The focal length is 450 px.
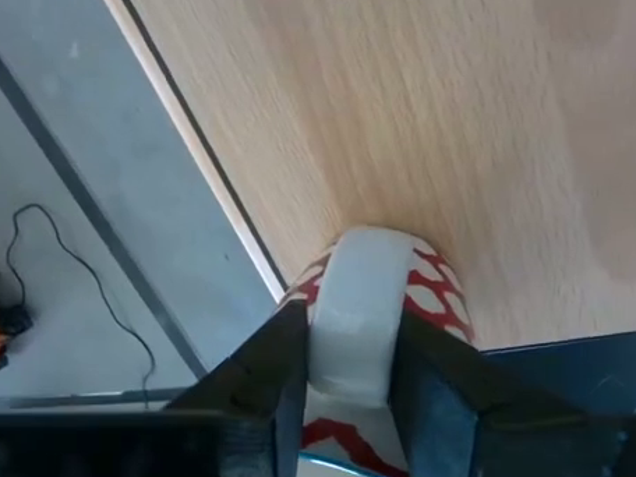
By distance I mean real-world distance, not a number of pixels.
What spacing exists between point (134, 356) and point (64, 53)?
3.656 feet

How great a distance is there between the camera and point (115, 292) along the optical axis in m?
1.574

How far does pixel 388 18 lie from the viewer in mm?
145

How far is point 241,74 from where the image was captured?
166mm

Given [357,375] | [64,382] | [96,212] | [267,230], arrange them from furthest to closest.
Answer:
[64,382] → [96,212] → [267,230] → [357,375]

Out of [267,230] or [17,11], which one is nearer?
[267,230]

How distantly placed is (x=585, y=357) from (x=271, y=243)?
138mm

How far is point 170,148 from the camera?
1.216m

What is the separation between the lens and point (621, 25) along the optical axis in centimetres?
13.1

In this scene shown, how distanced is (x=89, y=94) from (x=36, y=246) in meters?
0.668

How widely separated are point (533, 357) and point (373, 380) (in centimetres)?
13.2

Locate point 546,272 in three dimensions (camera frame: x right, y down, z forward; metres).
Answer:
(0.086, 0.013, 0.173)

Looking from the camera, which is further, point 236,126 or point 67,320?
point 67,320

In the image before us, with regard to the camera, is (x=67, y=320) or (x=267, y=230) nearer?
(x=267, y=230)

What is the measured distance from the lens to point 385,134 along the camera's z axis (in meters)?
0.164

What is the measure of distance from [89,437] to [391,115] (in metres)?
0.146

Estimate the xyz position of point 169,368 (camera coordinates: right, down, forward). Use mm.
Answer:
(-577, 505, 1725)

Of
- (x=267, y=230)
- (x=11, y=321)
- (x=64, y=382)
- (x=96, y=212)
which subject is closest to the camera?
(x=267, y=230)

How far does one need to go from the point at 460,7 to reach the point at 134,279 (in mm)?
1544

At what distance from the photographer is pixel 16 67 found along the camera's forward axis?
1.203 metres

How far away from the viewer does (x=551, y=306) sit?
0.180m

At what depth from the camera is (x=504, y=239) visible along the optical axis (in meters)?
0.171

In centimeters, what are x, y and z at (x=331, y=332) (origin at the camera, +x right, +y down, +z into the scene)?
(0.3, 1.9, 9.0)
